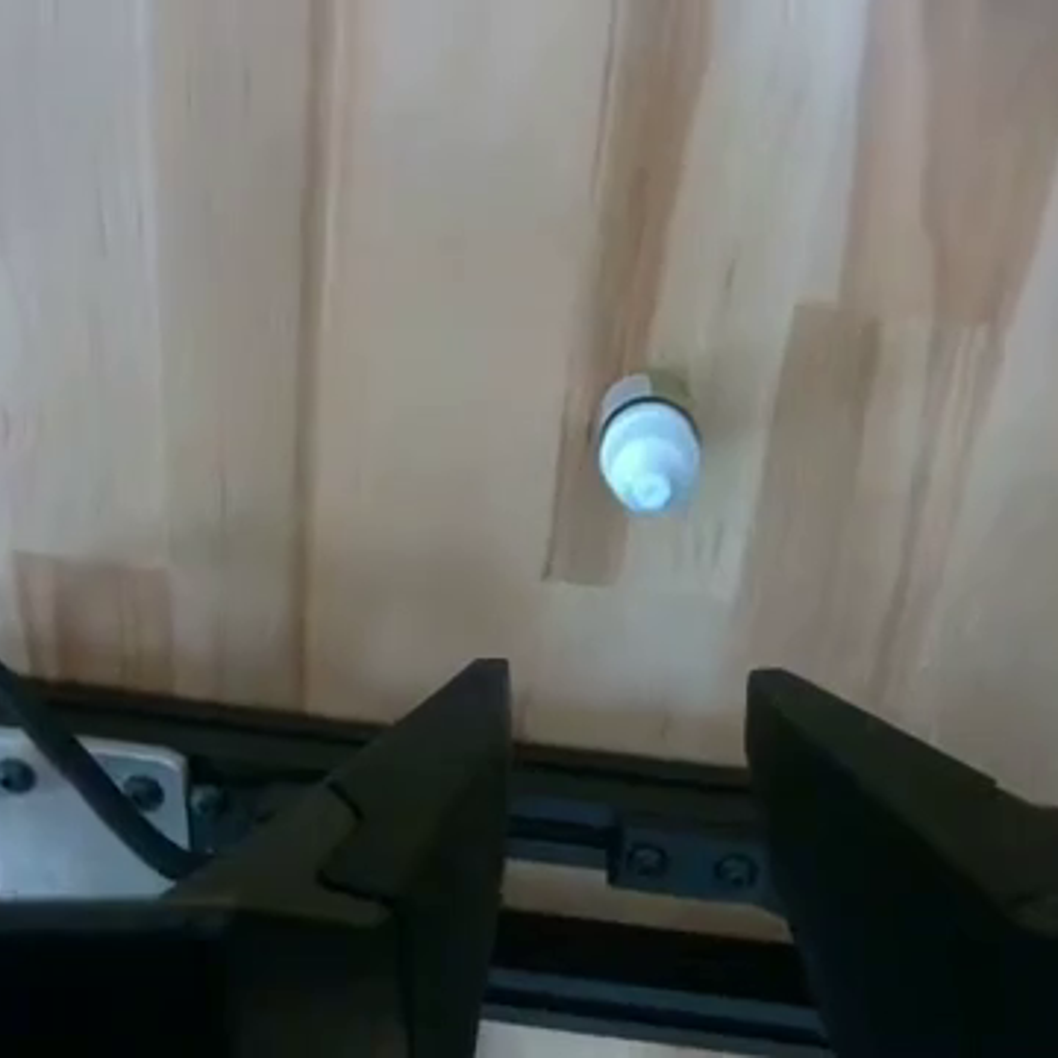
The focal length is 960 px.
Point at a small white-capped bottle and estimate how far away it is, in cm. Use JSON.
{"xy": [648, 436], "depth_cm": 16.4}
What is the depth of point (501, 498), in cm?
21.1
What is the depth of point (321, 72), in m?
0.18
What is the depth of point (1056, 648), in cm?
21.7
